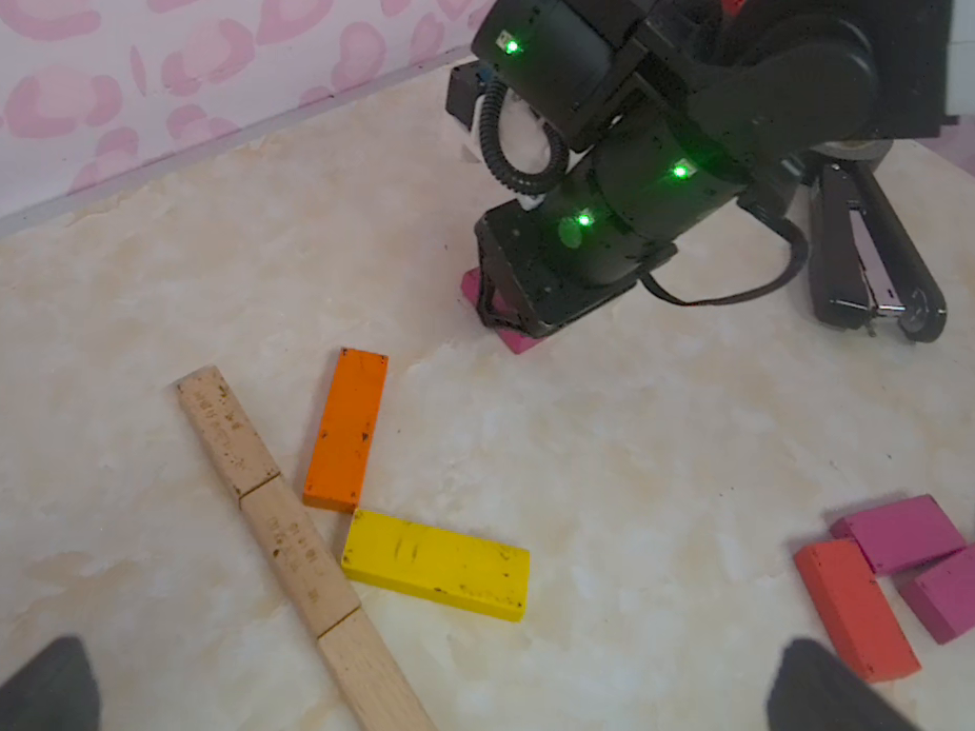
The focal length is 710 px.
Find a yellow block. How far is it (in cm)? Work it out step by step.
Position in the image: (464, 572)
Opposite edges: (346, 542), (526, 587)
Apparent span = √((526 − 346)² + (587 − 542)²) = 186 px
True span ≈ 8.9 cm
Distance = focal length × true span ÷ apparent span = 710 × 8.9 ÷ 186 = 34.0 cm
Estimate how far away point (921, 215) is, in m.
0.568
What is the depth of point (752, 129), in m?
0.222
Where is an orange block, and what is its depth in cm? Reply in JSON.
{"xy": [857, 615], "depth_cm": 34.7}
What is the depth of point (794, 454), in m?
0.418
